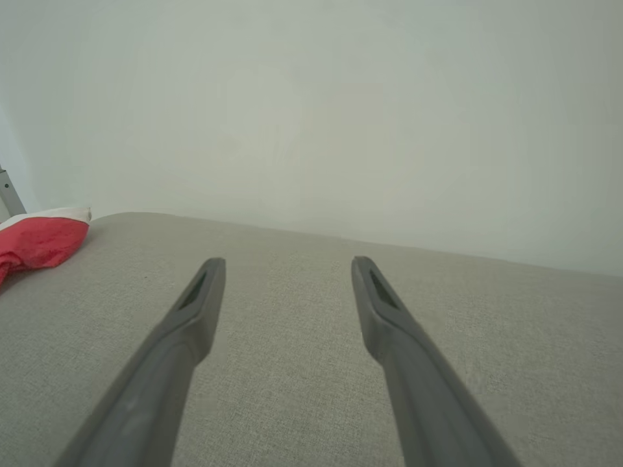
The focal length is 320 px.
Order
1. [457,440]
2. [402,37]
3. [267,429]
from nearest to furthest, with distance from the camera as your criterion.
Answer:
[457,440] < [267,429] < [402,37]

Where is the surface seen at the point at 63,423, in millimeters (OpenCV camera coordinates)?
(-191, 148, 233)

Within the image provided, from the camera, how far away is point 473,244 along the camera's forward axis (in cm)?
56.4

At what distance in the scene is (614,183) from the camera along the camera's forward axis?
45.4 centimetres

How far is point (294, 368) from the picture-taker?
265 mm

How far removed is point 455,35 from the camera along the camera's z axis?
45.0cm

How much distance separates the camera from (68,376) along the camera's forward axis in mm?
268

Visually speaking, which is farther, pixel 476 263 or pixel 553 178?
pixel 553 178

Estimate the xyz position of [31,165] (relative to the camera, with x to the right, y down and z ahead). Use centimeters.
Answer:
(-86.0, -21.0, 92.3)

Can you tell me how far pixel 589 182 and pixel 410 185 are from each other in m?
0.250

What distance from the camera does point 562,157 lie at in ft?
1.525

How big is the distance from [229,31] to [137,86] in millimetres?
264

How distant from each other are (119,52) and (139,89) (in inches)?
3.30

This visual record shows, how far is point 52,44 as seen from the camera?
2.331 feet

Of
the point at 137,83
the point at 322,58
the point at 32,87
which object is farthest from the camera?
the point at 32,87

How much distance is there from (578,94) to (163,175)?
0.788m

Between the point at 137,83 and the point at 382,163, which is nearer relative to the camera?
the point at 382,163

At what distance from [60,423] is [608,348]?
17.92 inches

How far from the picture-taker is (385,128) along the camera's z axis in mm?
536

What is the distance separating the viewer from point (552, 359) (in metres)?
0.267

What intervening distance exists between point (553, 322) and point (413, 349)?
31.6 centimetres

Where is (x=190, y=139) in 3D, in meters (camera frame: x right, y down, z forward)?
(-0.264, -0.206, 0.684)

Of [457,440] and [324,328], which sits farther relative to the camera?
[324,328]
